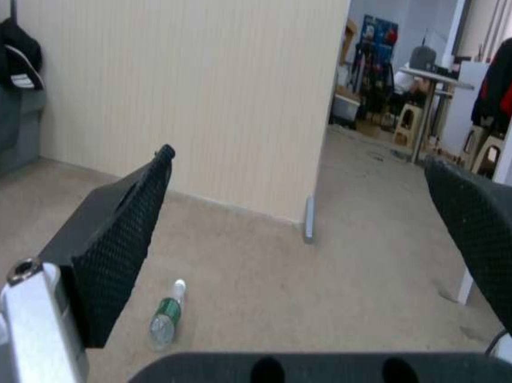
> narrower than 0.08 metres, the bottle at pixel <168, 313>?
Yes
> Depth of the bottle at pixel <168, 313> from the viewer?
~68.2 centimetres
